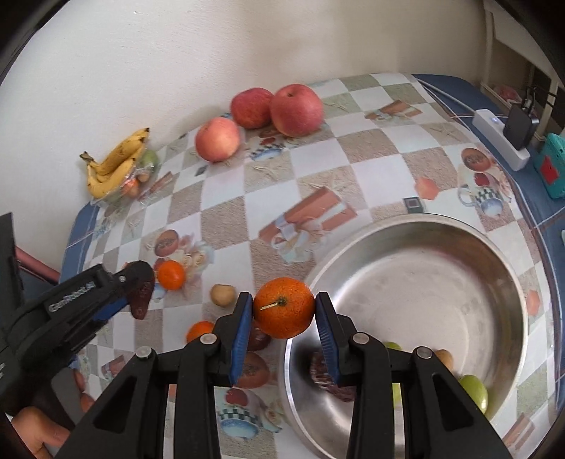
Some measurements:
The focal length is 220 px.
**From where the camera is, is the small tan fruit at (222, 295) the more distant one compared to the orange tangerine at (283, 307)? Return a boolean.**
True

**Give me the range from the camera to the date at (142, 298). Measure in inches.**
6.3in

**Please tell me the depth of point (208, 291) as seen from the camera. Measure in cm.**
24.0cm

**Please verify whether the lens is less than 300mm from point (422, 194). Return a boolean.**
True

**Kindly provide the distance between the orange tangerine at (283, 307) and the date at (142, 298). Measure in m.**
0.136m

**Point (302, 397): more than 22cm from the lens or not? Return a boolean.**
False

